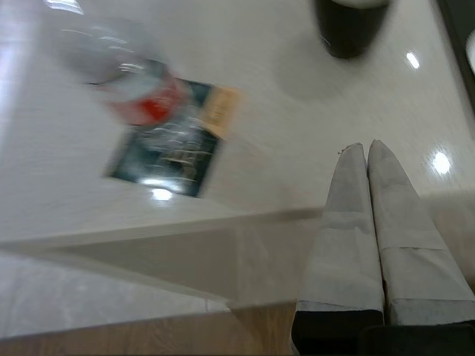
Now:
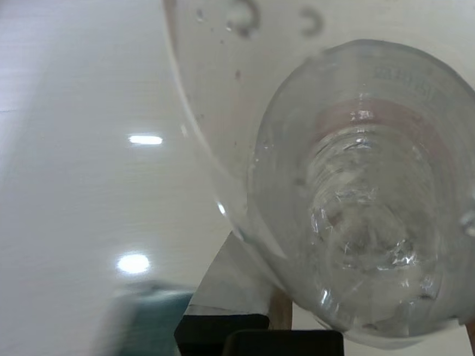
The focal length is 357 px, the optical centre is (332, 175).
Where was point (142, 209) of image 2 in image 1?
[162, 25]
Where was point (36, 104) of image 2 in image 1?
out of view
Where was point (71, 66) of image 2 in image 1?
out of view
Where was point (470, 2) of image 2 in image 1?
out of view
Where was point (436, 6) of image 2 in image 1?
out of view
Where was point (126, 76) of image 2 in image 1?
out of view
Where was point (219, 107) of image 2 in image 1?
out of view
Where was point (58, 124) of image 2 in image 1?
out of view
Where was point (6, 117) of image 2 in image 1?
out of view
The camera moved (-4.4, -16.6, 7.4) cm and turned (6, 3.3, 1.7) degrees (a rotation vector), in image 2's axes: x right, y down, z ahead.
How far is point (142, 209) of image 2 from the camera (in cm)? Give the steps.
Same point in image 1: (162, 25)
Lens distortion: small
Without the rotation = (162, 25) rotated by (-6, -3.3, -1.7) degrees = (139, 69)
Disparity in y = 69 - 209 = -140 px
Pixels from centre = 69 - 175 = -106 px
Depth = (focal length × move down - pixels from centre × move ahead) / disparity = (357 × (-16.6) - (-106) × 7.4) / (-140) = (-5926.2 - (-784.4)) / (-140) = -5141.8 / (-140) = 36.7 cm
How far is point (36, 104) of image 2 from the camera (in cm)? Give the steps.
Same point in image 1: out of view, so can't triangulate
Estimated depth ≈ 41.7 cm
